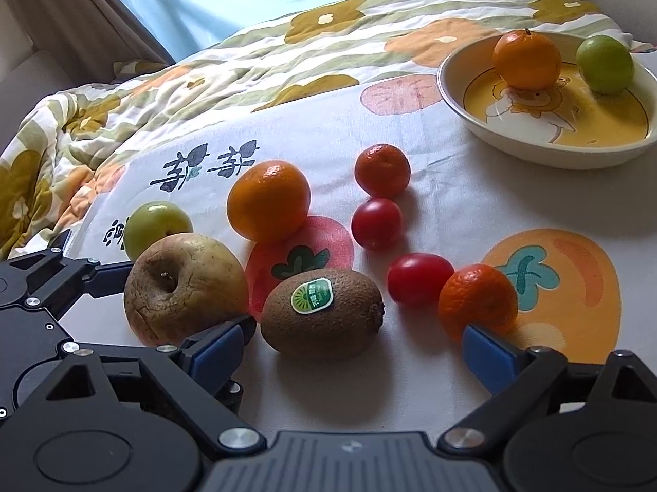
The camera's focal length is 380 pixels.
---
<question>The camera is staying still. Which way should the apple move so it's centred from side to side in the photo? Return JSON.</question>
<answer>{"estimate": "right"}</answer>
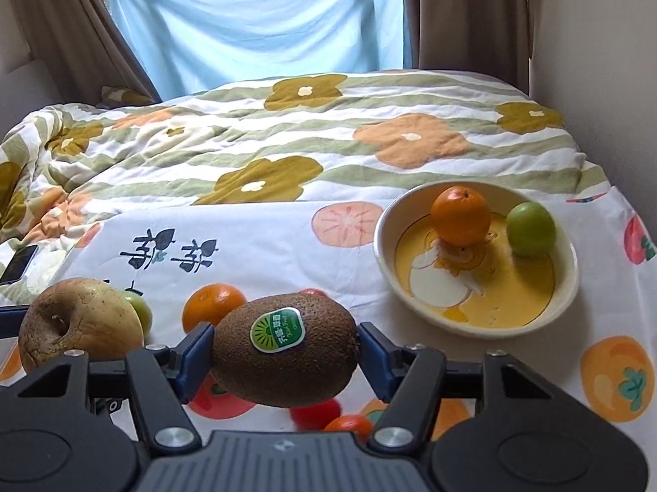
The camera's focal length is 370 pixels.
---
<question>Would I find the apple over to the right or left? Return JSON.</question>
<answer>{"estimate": "right"}</answer>
